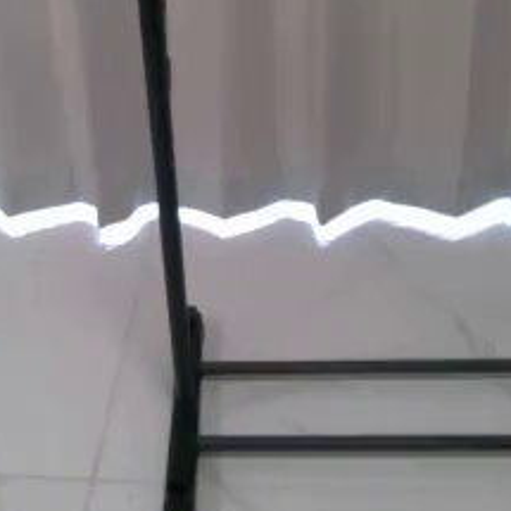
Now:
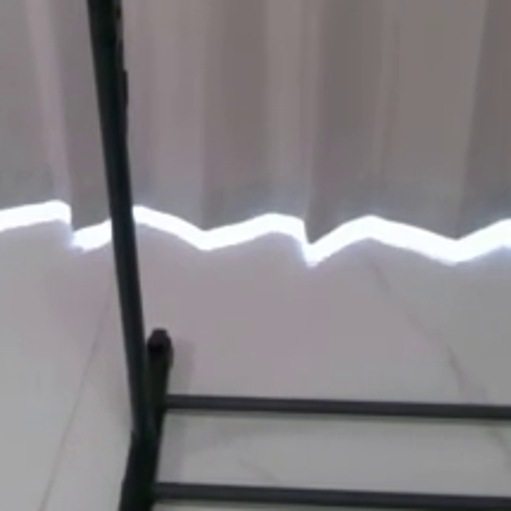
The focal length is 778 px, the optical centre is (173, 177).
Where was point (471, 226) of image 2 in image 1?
[470, 205]
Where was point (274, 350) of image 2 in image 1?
[296, 321]
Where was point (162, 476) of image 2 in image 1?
[205, 431]
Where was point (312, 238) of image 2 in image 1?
[323, 221]
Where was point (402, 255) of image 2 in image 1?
[407, 233]
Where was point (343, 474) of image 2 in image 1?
[368, 423]
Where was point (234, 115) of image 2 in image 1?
[247, 110]
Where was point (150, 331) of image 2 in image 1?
[188, 307]
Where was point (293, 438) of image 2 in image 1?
[320, 395]
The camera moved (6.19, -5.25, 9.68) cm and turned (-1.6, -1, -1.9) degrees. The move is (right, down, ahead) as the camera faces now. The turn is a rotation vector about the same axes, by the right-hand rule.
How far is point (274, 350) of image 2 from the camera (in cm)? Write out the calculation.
Same point in image 1: (296, 321)
Lens distortion: small
Corrected for the turn = (296, 321) rotated by (1.6, 1, 1.9) degrees = (305, 303)
Shift in y = 303 - 350 = -47 px
Pixels from centre = 303 - 177 = 126 px
Depth = (focal length * move down - pixels from centre * move ahead) / shift = (778 * (-5.25) - 126 * 9.68) / (-47) = (-4084.5 - 1219.68) / (-47) = -5304.18 / (-47) = 112.9 cm
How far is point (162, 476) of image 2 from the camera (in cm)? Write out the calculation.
Same point in image 1: (205, 431)
Lens distortion: small
Corrected for the turn = (205, 431) rotated by (1.6, 1, 1.9) degrees = (210, 408)
Shift in y = 408 - 476 = -68 px
Pixels from centre = 408 - 177 = 231 px
Depth = (focal length * move down - pixels from centre * move ahead) / shift = (778 * (-5.25) - 231 * 9.68) / (-68) = (-4084.5 - 2236.08) / (-68) = -6320.58 / (-68) = 92.9 cm
